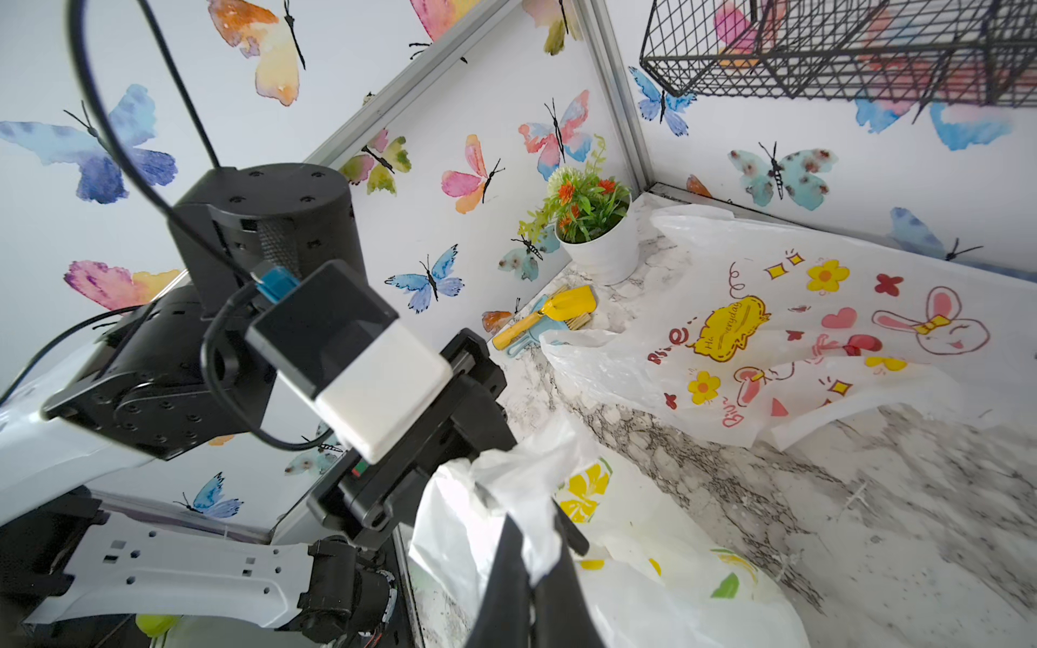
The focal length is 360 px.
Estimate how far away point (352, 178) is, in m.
0.55
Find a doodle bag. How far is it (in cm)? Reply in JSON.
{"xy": [805, 327], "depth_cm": 37.4}
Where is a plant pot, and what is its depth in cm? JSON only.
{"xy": [606, 257], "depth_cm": 57.1}
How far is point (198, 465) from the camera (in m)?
0.60
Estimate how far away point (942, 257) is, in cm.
41.2
